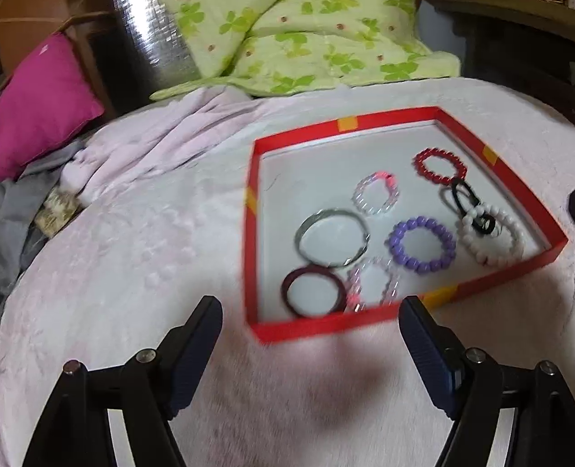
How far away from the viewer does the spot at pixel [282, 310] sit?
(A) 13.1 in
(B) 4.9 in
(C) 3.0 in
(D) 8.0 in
D
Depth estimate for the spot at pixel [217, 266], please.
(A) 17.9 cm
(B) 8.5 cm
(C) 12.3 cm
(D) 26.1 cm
D
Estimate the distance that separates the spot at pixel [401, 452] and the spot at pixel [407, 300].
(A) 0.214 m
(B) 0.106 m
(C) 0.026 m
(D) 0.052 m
B
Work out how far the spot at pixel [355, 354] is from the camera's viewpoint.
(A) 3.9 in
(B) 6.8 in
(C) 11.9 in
B
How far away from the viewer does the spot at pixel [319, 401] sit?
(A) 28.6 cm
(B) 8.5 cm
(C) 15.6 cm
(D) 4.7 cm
C
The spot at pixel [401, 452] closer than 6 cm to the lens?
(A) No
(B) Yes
A
